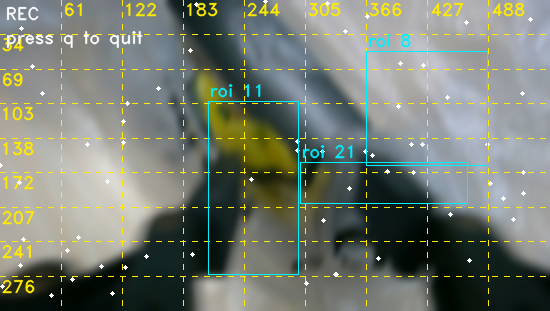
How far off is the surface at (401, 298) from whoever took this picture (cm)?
From the lens, the surface at (401, 298) is about 17.1 centimeters away.

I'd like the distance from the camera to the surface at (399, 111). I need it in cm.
The distance between the camera and the surface at (399, 111) comes out to 20.6 centimeters.

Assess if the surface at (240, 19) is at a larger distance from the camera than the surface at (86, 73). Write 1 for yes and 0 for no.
0

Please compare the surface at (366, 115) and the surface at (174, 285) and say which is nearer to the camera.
Out of the surface at (366, 115) and the surface at (174, 285), closest to the camera is the surface at (174, 285).

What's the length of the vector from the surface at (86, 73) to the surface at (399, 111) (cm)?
Taking depth into account, the surface at (86, 73) and the surface at (399, 111) are 23.4 centimeters apart.

